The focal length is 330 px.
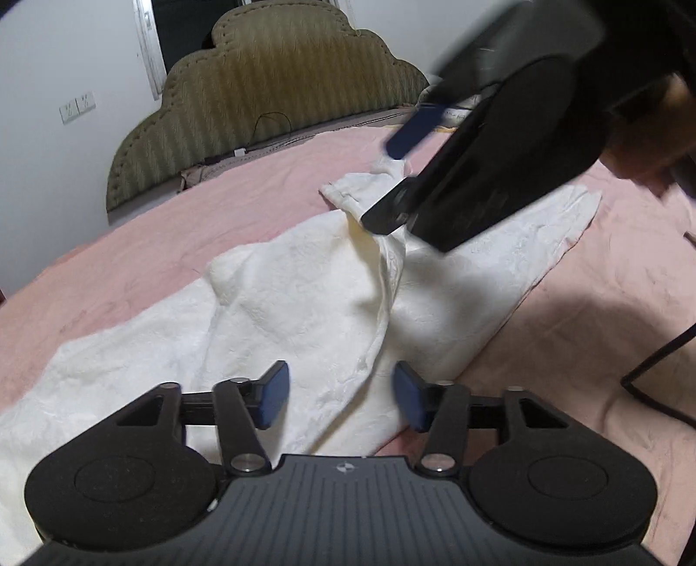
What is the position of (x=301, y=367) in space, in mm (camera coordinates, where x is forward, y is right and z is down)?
(167, -23, 37)

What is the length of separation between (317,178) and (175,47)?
1.356m

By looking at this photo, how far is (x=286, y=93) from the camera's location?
139.8 centimetres

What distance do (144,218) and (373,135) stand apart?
0.553 meters

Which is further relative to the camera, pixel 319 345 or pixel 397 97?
pixel 397 97

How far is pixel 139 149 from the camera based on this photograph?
1.106 meters

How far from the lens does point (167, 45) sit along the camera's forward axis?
1017 mm

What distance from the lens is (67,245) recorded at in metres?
1.054

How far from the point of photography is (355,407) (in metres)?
0.155

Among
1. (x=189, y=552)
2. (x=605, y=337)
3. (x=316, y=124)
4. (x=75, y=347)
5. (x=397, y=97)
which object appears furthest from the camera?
(x=397, y=97)

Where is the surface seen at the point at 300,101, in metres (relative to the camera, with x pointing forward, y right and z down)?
(1.460, -0.236, -1.008)

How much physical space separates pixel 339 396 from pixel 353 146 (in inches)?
24.04

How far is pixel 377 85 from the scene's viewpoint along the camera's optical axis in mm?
1686

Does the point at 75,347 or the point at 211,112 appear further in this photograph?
the point at 211,112

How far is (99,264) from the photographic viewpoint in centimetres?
41.5

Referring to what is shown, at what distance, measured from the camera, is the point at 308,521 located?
4.8 cm

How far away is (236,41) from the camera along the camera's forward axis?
3.732ft

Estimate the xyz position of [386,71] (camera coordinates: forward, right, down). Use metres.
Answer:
(1.683, 0.254, -1.412)

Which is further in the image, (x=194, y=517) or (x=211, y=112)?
(x=211, y=112)

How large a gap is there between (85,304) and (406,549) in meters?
0.435

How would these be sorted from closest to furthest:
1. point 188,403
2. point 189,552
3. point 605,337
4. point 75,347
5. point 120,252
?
point 189,552, point 188,403, point 605,337, point 75,347, point 120,252

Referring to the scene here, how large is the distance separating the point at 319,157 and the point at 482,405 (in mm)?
626

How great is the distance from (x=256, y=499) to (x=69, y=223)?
159.7 centimetres
